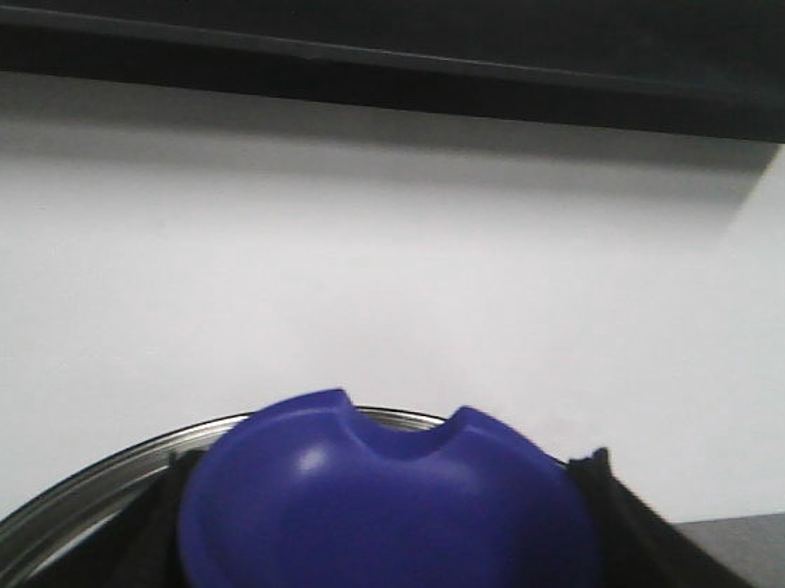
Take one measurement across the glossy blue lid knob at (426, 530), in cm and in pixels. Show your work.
True size ≈ 5.8 cm
Edges: (179, 530), (595, 530)
Apparent size = 595 - 179 = 416 px
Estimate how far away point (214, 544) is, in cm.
9.4
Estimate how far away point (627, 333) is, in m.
0.457
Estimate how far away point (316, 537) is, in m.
0.106
